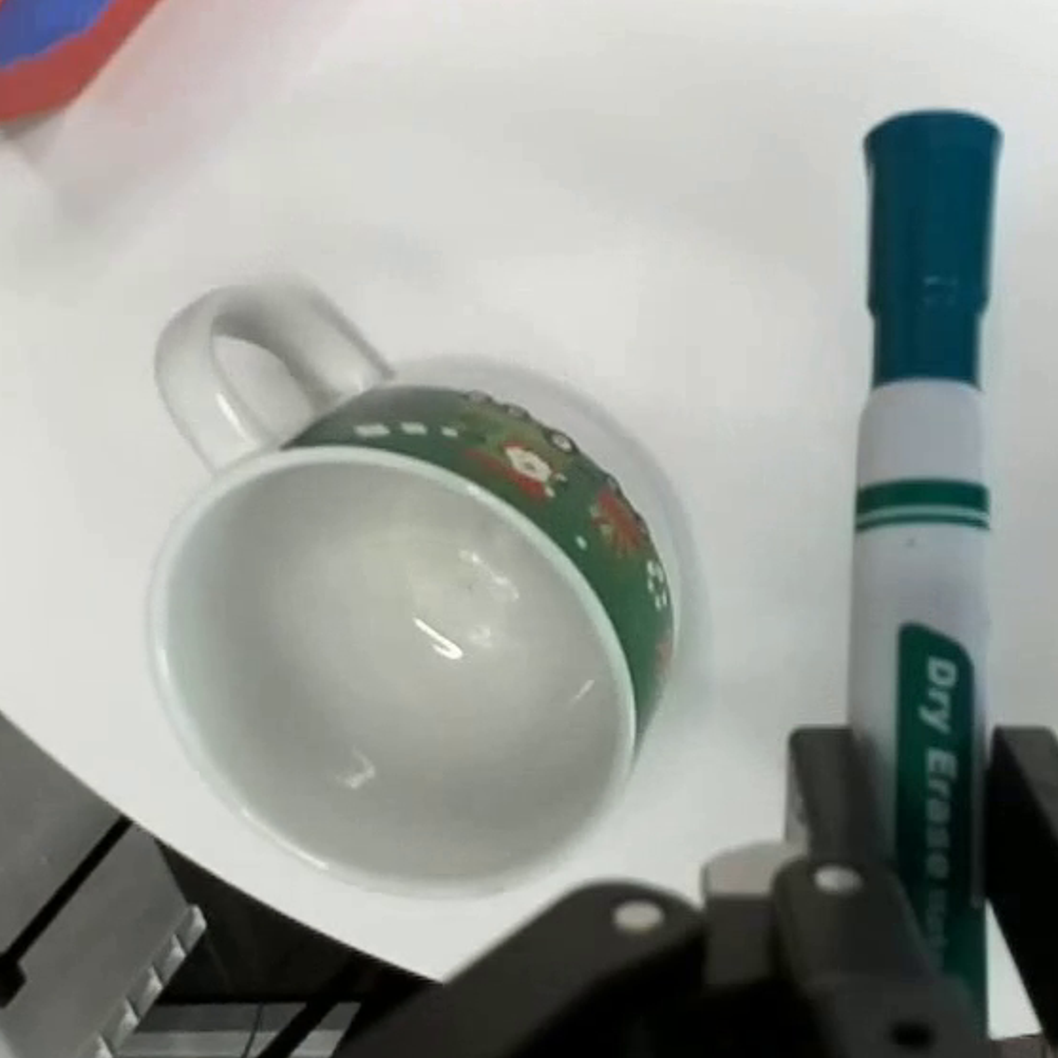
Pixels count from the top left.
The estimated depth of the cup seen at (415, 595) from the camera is 0.408 m.
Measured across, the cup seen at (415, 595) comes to 0.117 m.
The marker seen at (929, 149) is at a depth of 0.170 m.
